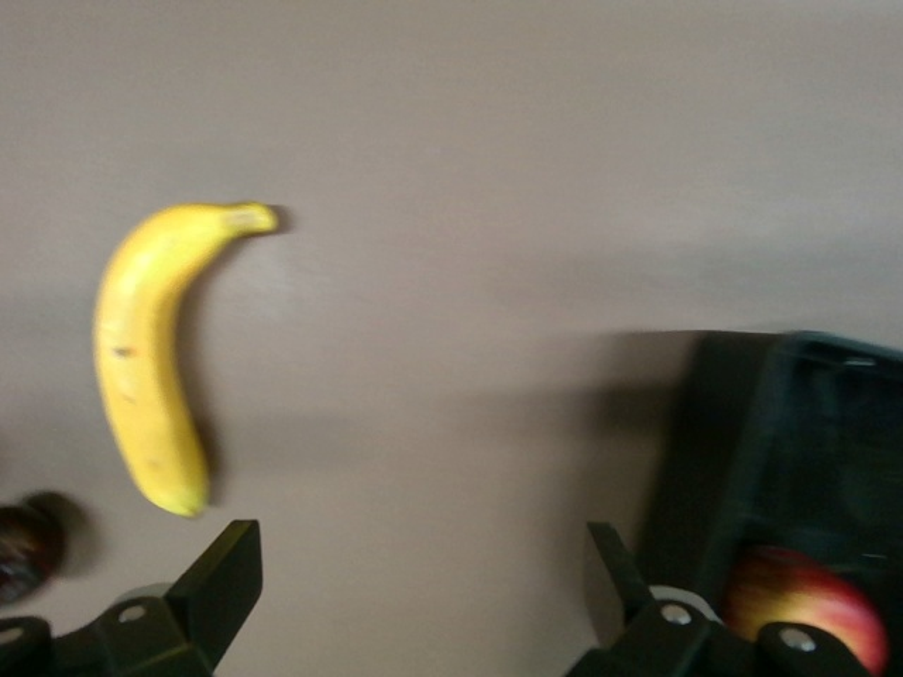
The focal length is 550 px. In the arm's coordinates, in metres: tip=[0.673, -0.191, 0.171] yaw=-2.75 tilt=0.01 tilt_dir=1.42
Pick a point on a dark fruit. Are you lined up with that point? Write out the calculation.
Dark fruit: pixel (26, 542)
Where the gripper would land: (441, 417)
Error right in the picture: about -0.238 m
Error up in the picture: about -0.061 m
Picture right, in the arm's axes = (cos(yaw), sin(yaw)) = (cos(-2.75), sin(-2.75)) = (-0.924, -0.382)
Picture up, in the arm's axes = (-sin(yaw), cos(yaw)) = (0.382, -0.924)
Move = error right * picture right + error up * picture up = -0.238 * (-0.924, -0.382) + (-0.061) * (0.382, -0.924) = (0.197, 0.147) m
Goal = tip + move = (0.673, -0.191) + (0.197, 0.147) = (0.870, -0.044) m
Length of the move = sqrt(0.197^2 + 0.147^2) = 0.246 m
Lined up (within 0.02 m)? 0.246 >= 0.02, so no
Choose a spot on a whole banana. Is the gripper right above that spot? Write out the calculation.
Whole banana: pixel (148, 354)
Where the gripper would land: (441, 417)
Error right in the picture: about -0.161 m
Error up in the picture: about 0.046 m
Picture right, in the arm's axes = (cos(yaw), sin(yaw)) = (cos(-2.75), sin(-2.75)) = (-0.924, -0.382)
Picture up, in the arm's axes = (-sin(yaw), cos(yaw)) = (0.382, -0.924)
Move = error right * picture right + error up * picture up = -0.161 * (-0.924, -0.382) + 0.046 * (0.382, -0.924) = (0.166, 0.019) m
Goal = tip + move = (0.673, -0.191) + (0.166, 0.019) = (0.839, -0.172) m
Length of the move = sqrt(0.166^2 + 0.019^2) = 0.167 m
Lined up (within 0.02 m)? 0.167 >= 0.02, so no
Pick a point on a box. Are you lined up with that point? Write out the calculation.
Box: pixel (790, 452)
Where the gripper would land: (441, 417)
Error right in the picture: about 0.218 m
Error up in the picture: about -0.025 m
Picture right, in the arm's axes = (cos(yaw), sin(yaw)) = (cos(-2.75), sin(-2.75)) = (-0.924, -0.382)
Picture up, in the arm's axes = (-sin(yaw), cos(yaw)) = (0.382, -0.924)
Move = error right * picture right + error up * picture up = 0.218 * (-0.924, -0.382) + (-0.025) * (0.382, -0.924) = (-0.211, -0.060) m
Goal = tip + move = (0.673, -0.191) + (-0.211, -0.060) = (0.462, -0.251) m
Length of the move = sqrt((-0.211)^2 + (-0.060)^2) = 0.219 m
Lined up (within 0.02 m)? 0.219 >= 0.02, so no
